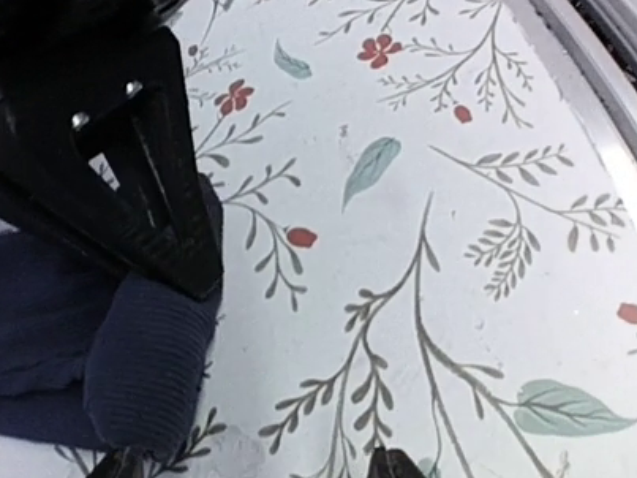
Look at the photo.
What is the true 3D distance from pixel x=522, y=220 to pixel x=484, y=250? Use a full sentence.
In the real scene, pixel x=522, y=220 and pixel x=484, y=250 are separated by 1.5 cm, point to point.
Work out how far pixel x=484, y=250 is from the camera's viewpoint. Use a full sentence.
Pixel x=484, y=250 appears at a camera distance of 15.4 cm.
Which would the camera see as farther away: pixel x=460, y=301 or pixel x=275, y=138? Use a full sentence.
Comparing pixel x=275, y=138 and pixel x=460, y=301, the more distant object is pixel x=275, y=138.
